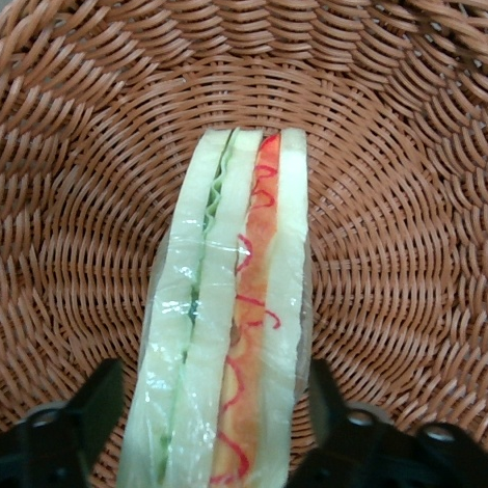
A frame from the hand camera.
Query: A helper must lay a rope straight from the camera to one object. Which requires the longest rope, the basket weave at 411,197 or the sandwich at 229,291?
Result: the basket weave
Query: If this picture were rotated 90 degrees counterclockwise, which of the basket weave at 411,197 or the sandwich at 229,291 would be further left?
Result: the basket weave
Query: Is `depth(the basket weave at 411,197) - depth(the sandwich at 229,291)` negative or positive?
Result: positive
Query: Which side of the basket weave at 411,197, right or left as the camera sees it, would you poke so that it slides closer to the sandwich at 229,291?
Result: right
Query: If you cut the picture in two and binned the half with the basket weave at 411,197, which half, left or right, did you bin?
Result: right
